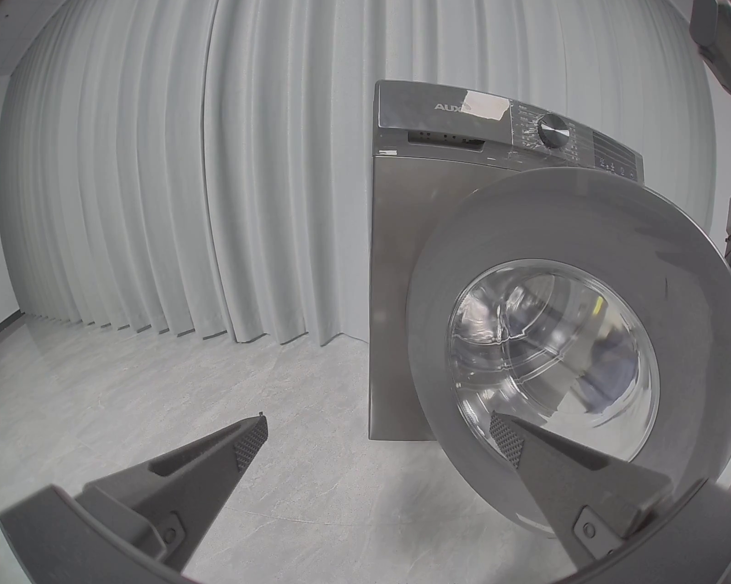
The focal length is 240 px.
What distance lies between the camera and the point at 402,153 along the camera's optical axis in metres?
0.328

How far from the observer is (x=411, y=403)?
537 millimetres

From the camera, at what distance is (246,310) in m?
1.011

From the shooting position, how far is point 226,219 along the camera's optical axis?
844 mm

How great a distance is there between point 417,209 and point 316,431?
0.676 m

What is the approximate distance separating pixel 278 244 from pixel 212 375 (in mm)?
607

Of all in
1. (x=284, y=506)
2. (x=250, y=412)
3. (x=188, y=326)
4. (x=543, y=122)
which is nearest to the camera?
(x=543, y=122)

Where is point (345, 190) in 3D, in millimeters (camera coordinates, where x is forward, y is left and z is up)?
(840, 76, 376)

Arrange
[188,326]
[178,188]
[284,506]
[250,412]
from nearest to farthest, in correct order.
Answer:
[284,506] → [250,412] → [178,188] → [188,326]

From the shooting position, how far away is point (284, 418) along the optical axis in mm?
696

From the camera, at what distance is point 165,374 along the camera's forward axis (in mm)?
823

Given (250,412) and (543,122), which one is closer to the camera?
(543,122)

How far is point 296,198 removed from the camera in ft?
2.785

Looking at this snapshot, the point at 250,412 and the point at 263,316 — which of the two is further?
the point at 263,316

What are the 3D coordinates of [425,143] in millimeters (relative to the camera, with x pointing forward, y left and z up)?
(322, -90, 227)

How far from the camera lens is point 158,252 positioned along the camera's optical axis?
890 millimetres

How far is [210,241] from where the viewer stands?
2.818ft

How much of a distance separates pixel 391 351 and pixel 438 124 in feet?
1.356

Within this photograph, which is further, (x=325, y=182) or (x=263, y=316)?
(x=263, y=316)

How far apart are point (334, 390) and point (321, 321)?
0.314 metres

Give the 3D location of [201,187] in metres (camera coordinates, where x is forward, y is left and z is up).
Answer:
(0.767, 0.628, 0.404)

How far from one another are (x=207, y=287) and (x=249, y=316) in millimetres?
241

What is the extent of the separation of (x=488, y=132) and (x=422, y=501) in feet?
2.577
